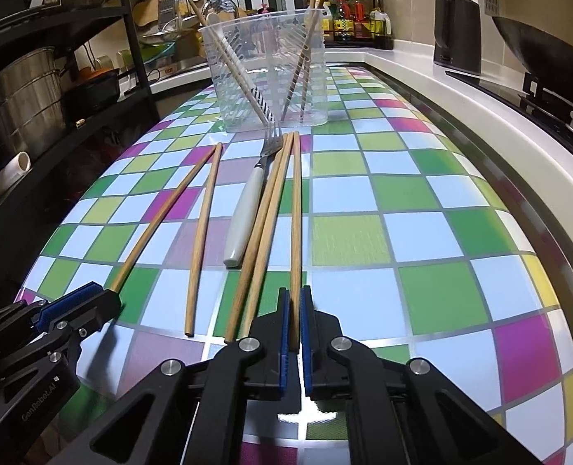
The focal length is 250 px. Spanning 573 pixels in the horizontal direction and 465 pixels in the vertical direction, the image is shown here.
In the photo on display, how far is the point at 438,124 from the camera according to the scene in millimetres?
307

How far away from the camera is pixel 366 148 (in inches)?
9.53

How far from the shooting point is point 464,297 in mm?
113

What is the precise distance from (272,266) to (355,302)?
53 millimetres

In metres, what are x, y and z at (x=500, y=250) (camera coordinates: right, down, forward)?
(0.147, 0.012, 0.128)

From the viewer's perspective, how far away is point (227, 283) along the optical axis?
0.146 m

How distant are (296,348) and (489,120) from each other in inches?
11.65

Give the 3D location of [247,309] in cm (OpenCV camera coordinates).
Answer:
(-2.1, 4.2, 13.1)

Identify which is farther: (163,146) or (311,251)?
(163,146)

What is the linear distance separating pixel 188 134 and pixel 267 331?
0.350 meters

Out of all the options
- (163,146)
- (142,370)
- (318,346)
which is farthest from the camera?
(163,146)

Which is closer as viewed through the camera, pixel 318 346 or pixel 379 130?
pixel 318 346

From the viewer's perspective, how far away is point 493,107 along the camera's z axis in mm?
206

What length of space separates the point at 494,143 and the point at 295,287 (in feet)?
0.860

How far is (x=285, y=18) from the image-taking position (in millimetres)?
211

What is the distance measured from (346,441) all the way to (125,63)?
1.608 meters

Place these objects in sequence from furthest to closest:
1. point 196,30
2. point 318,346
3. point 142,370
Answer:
point 196,30
point 142,370
point 318,346

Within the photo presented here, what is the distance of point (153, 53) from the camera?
929mm

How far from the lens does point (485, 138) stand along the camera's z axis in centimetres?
20.8

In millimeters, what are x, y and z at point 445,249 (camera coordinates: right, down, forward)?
(102, 11, 139)

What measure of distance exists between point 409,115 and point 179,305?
1.185ft

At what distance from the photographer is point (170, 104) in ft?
2.762

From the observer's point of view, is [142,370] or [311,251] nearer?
[142,370]
